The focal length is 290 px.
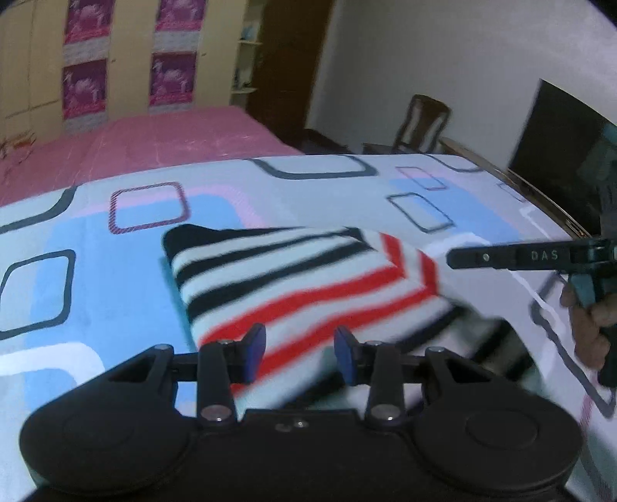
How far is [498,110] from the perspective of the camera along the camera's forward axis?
150.7 centimetres

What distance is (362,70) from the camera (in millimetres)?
2454

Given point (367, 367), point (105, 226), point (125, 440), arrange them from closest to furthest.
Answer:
point (125, 440), point (367, 367), point (105, 226)

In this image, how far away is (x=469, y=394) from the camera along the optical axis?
0.061m

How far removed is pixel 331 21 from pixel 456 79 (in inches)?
69.42

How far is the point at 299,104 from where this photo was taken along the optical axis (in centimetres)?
305.1

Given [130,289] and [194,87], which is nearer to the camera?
[130,289]

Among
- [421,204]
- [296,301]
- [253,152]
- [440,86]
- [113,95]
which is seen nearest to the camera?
[296,301]

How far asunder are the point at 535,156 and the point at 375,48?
1.908m

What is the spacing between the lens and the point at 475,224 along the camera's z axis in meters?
0.486

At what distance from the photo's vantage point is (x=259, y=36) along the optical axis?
7.245 ft

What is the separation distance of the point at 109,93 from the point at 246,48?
138.0cm

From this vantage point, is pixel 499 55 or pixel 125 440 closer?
pixel 125 440

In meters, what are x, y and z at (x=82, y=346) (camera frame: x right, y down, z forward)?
(-0.176, 0.067, 0.171)

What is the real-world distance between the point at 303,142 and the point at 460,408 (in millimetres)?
3324

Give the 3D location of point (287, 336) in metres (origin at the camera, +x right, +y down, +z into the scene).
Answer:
(-0.011, 0.050, 0.190)

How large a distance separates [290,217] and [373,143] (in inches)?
103.77

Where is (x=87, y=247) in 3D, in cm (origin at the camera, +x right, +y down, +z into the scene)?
(-24.3, -1.8, 25.6)

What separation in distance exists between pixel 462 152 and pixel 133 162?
6.542 feet

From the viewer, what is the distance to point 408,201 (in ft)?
1.605

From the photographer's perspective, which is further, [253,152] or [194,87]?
[194,87]

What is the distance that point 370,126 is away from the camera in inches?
103.02

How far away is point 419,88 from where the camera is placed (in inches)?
79.31
